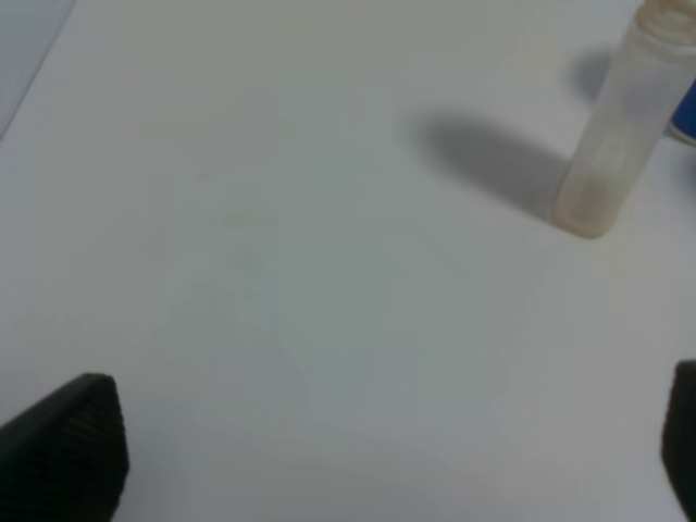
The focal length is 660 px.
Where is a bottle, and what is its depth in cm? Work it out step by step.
Pixel: (620, 131)
Opposite edges: (597, 99), (663, 132)
Size in the image = sqrt((663 - 597)^2 + (132 - 99)^2) = 74 px
True size ≈ 4.1 cm
Depth = focal length * true size / size in the image = 660 * 4.1 / 74 = 36.6 cm
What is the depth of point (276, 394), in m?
0.356
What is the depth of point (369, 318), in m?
0.390
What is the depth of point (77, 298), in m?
0.387
